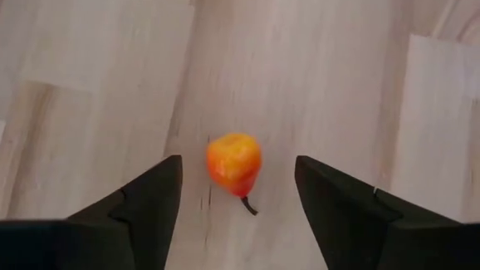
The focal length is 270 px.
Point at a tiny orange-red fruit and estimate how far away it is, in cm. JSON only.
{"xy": [233, 150], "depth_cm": 13.4}
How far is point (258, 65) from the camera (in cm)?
16.3
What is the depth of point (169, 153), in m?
0.15
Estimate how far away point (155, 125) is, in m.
0.15
